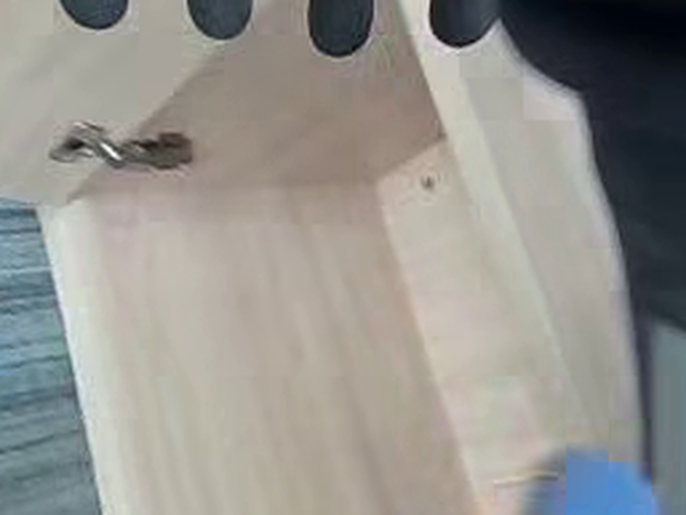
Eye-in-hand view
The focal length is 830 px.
Q: Which one is more distant from the lens: the spot at pixel (x=681, y=230) or the spot at pixel (x=407, y=468)?
A: The spot at pixel (x=407, y=468).
Q: How far away does the spot at pixel (x=81, y=300) sit from the point where this was shot in centimeters?
A: 57.1 cm.
Q: For this image, determine the depth of the spot at pixel (x=233, y=252). Give it in centimeters.
A: 61.7 cm.
Q: What's the depth of the spot at pixel (x=182, y=230) in this frame in centimeters?
A: 59.5 cm.
Q: Find the distance between the spot at pixel (x=310, y=102) and the camera. Give it in centimeters.
A: 53.0 cm.
